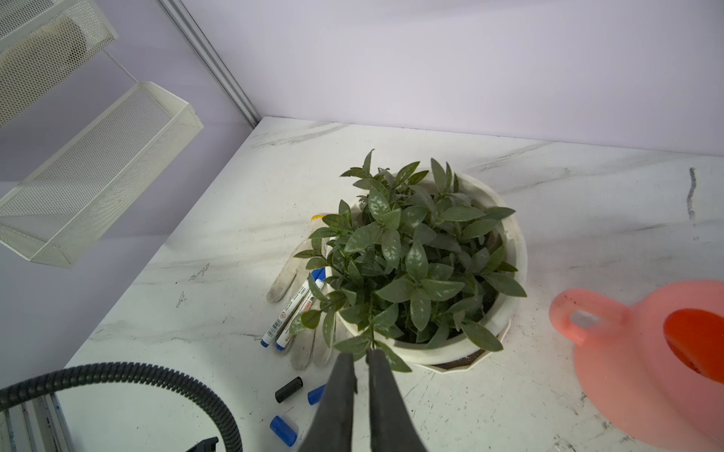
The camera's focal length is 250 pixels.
Work out how far the pink watering can at <646, 352> is from the camera's viewpoint.
A. 15.9 centimeters
B. 30.6 centimeters
A
I want to know how far the point at <261, 144> is from the camera.
A. 65.9 centimeters
B. 122.9 centimeters
C. 229.3 centimeters
A
Does the point at <306, 378> appear closer to the camera than the point at <318, 24> in this picture?
A. No
B. Yes
B
